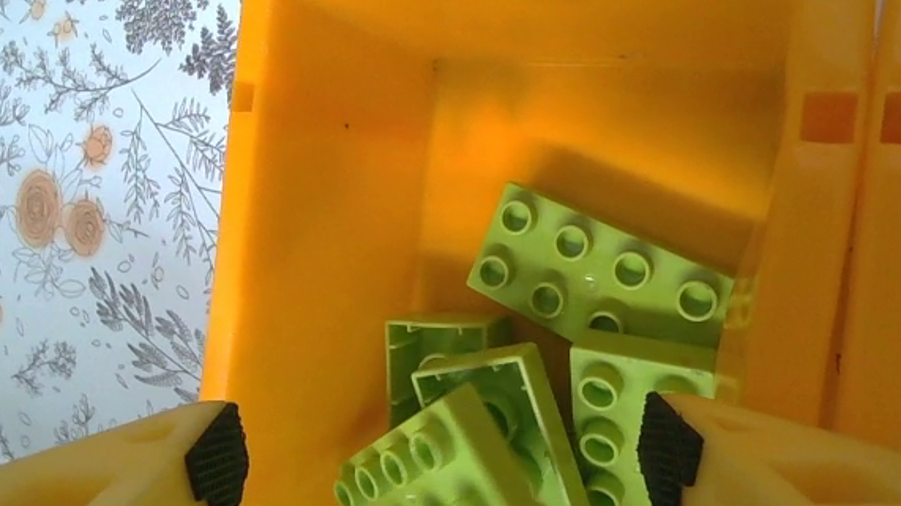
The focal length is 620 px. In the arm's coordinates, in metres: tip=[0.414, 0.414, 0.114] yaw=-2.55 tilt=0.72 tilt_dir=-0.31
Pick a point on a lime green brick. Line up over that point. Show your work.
Lime green brick: at (439, 491)
Going straight down, the gripper lands at: (562, 364)
Gap right in the image ≈ -0.024 m
Gap up in the image ≈ -0.026 m
Image right, in the arm's axes = (cos(yaw), sin(yaw)) = (cos(-2.55), sin(-2.55)) = (-0.830, -0.558)
Image up, in the arm's axes = (-sin(yaw), cos(yaw)) = (0.558, -0.830)
Move = gap right * image right + gap up * image up = -0.024 * (-0.830, -0.558) + (-0.026) * (0.558, -0.830) = (0.005, 0.035) m
New position = tip + move = (0.414, 0.414) + (0.005, 0.035) = (0.419, 0.449) m
Length of the move = sqrt(0.005^2 + 0.035^2) = 0.035 m
Already lined up (within 0.02 m)? 0.035 >= 0.02, so no
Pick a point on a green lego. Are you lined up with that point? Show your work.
Green lego: at (576, 275)
Going straight down, the gripper lands at: (562, 364)
Gap right in the image ≈ 0.001 m
Gap up in the image ≈ 0.021 m
Image right, in the arm's axes = (cos(yaw), sin(yaw)) = (cos(-2.55), sin(-2.55)) = (-0.830, -0.558)
Image up, in the arm's axes = (-sin(yaw), cos(yaw)) = (0.558, -0.830)
Move = gap right * image right + gap up * image up = 0.001 * (-0.830, -0.558) + 0.021 * (0.558, -0.830) = (0.011, -0.018) m
New position = tip + move = (0.414, 0.414) + (0.011, -0.018) = (0.425, 0.396) m
Length of the move = sqrt(0.011^2 + (-0.018)^2) = 0.021 m
Lined up (within 0.02 m)? 0.021 >= 0.02, so no
